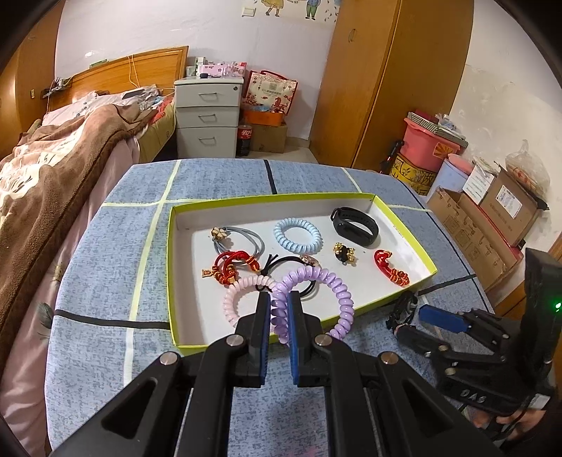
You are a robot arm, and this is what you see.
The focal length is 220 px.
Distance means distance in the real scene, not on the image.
What distance is there between pixel (260, 124) and pixel (193, 123)?
Approx. 50.5 centimetres
Which one's nearer, pixel (366, 122) or pixel (260, 124)?
Pixel (366, 122)
Tell me if pixel (193, 123) is farther away than pixel (419, 114). Answer yes or no.
Yes
